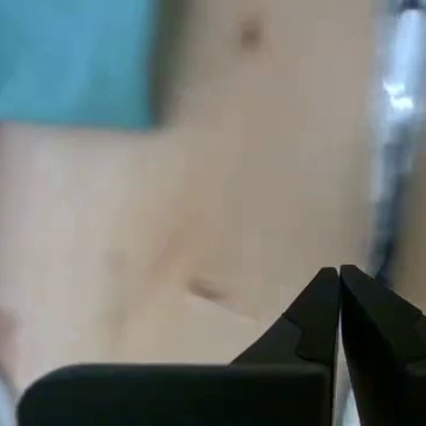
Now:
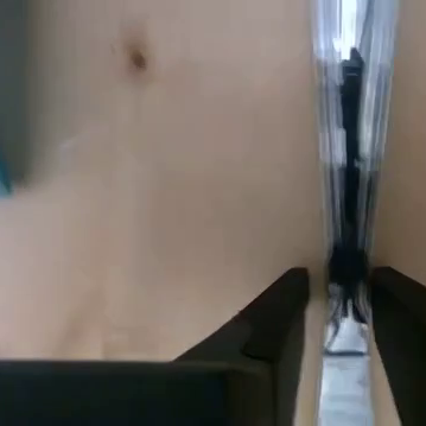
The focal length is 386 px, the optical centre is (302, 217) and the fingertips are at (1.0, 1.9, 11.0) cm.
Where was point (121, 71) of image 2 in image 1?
[236, 41]
